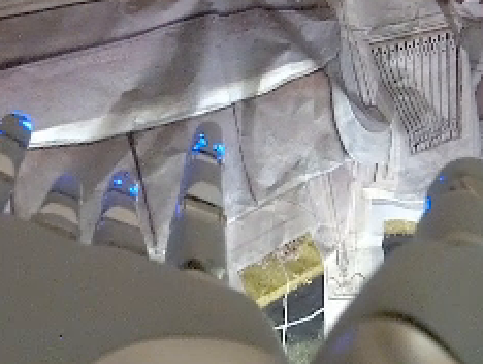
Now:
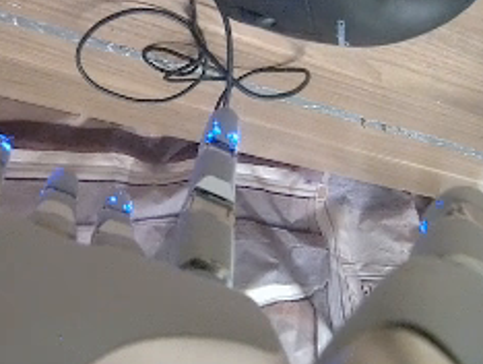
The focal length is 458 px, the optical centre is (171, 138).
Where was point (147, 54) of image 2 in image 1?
out of view
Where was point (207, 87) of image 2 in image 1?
out of view
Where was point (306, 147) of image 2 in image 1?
out of view
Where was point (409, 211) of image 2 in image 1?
out of view
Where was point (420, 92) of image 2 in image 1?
out of view
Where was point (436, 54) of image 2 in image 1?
out of view
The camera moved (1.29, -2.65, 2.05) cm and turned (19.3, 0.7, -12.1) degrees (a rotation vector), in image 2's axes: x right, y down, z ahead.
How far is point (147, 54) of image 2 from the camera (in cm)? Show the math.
Match in image 1: out of view, so can't triangulate
Depth by eye ~ 32.8 cm
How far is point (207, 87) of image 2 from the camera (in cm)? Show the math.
Match in image 1: out of view, so can't triangulate
Depth by eye ~ 39.5 cm
